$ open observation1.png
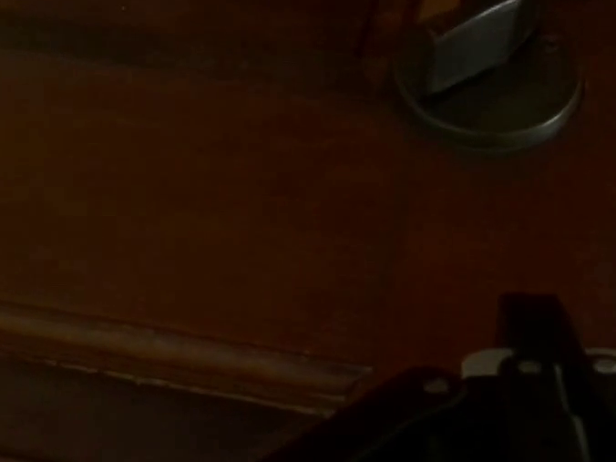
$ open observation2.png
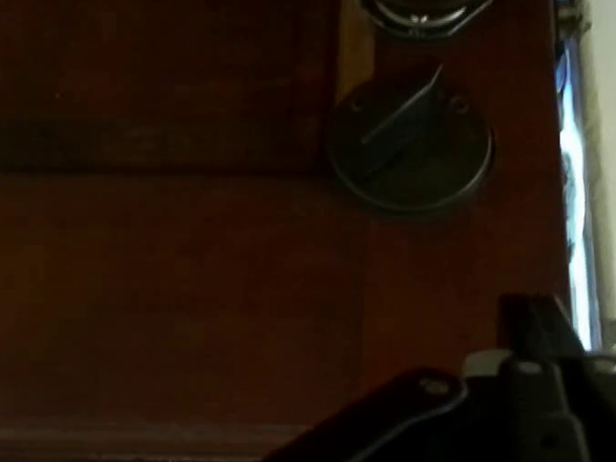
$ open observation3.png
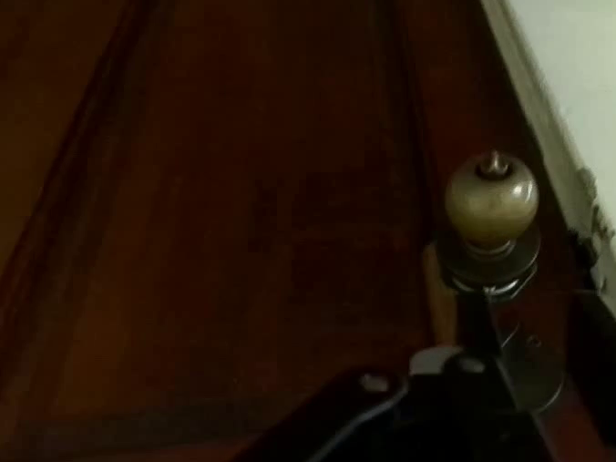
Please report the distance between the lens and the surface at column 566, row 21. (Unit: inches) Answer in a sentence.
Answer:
The depth is 20.3 inches.
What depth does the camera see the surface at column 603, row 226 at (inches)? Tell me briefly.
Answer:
13.8 inches from the camera.
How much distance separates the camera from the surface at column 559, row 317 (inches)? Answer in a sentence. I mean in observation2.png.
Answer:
It's 5.7 inches away.
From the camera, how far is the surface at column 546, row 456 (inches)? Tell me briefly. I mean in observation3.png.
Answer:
Approximately 3.5 inches.
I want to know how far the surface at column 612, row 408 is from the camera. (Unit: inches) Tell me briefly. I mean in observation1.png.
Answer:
About 4.2 inches from the camera.
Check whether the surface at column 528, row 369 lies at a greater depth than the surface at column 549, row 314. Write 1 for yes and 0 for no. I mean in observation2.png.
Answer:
0
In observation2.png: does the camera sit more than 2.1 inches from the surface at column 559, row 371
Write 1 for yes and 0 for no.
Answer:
1
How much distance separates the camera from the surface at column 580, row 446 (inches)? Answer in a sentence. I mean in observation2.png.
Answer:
Its depth is about 3.6 inches.
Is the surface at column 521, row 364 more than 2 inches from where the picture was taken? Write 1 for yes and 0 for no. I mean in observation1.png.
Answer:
1
